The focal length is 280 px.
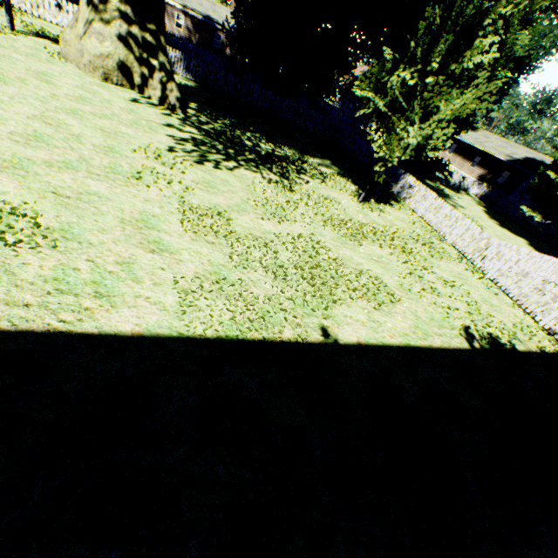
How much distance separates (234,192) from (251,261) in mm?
3320

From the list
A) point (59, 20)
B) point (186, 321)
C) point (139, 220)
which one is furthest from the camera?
point (59, 20)

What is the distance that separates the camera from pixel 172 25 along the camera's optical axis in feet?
120

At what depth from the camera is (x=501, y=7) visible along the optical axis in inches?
309

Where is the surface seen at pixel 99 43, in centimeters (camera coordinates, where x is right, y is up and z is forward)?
(-692, 911, 1078)

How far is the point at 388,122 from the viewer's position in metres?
10.7

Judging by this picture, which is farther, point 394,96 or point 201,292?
point 394,96

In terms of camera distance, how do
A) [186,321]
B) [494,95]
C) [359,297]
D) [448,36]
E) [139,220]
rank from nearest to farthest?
[186,321] < [139,220] < [359,297] < [448,36] < [494,95]

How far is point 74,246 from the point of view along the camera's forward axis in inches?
180

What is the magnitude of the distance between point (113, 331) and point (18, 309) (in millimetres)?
1116

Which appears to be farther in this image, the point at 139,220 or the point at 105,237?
the point at 139,220

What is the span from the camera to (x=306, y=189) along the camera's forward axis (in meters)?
11.3

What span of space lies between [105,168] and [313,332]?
621 centimetres

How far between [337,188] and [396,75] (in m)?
4.55

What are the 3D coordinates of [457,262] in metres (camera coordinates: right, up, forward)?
(7.43, 0.67, 11.63)

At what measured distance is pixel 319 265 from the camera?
7.04 meters

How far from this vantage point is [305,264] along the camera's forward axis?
6832 mm

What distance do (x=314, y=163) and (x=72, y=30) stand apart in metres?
11.9

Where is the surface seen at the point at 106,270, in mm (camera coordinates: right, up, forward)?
(-2753, 132, 4461)

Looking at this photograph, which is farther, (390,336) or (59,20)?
(59,20)

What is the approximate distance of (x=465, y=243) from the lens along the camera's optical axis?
12523 mm

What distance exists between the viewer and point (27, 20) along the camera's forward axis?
47.1 ft

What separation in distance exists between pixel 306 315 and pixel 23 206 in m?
5.37
